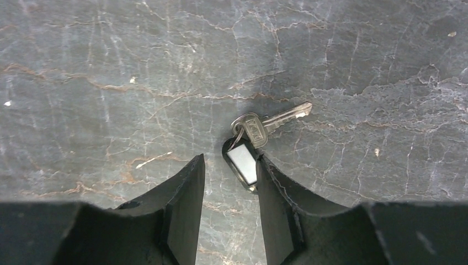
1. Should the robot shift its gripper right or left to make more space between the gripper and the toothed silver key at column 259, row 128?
left
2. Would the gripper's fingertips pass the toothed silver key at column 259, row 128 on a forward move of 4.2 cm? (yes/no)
Yes.
